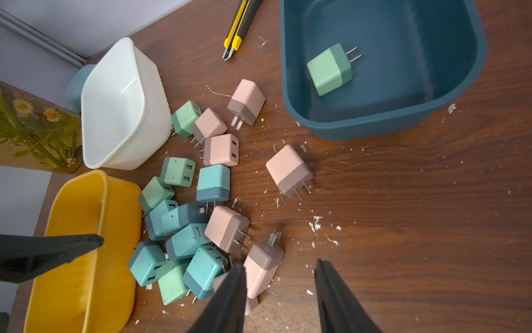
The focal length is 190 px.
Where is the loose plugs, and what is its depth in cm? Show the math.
Position in the image: (212, 183)
Opposite edges: (197, 186), (229, 188)
Apparent size = sqrt((229 - 197)^2 + (188 - 186)^2) = 32 px
Physical size: about 4.8 cm
Depth = focal length * physical size / apparent size = 190 * 4.8 / 32 = 28.5 cm
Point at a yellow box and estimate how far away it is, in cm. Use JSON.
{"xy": [120, 207], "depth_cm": 30.7}
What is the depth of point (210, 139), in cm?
29.0
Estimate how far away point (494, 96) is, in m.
0.189
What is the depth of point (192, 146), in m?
0.343
